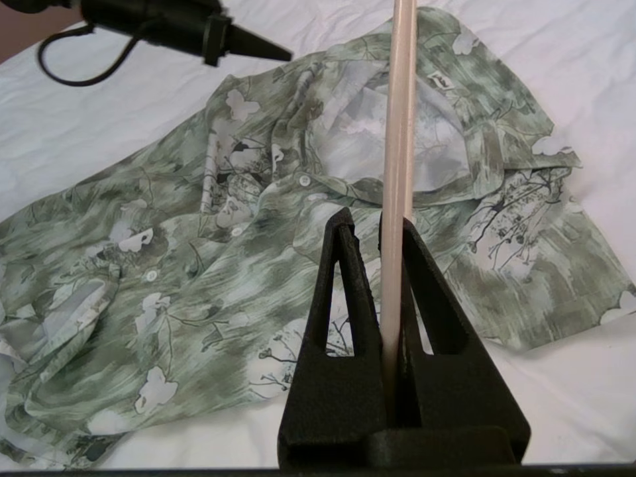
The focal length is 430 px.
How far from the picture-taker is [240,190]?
0.477 meters

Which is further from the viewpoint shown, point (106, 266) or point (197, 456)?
point (106, 266)

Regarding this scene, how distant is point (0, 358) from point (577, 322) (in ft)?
1.787

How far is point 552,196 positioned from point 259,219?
0.274m

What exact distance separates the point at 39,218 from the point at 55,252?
0.265 feet

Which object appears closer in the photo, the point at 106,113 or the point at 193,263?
the point at 193,263

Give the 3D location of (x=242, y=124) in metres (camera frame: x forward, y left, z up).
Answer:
(0.532, 0.093, 0.141)

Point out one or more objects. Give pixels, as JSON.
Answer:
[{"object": "hanger", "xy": [399, 132]}]

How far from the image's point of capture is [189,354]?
0.355 m

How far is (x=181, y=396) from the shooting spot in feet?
1.115

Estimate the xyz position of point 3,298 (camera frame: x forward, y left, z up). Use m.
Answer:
(0.487, 0.352, -0.067)

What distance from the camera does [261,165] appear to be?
0.500 m

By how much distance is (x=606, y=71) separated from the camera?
0.436 metres

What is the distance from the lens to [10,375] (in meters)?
0.438

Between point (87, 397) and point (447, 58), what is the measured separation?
0.528 m

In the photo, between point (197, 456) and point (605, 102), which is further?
point (605, 102)

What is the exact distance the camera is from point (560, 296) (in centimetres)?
30.9

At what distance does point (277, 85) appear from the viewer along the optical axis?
546 mm
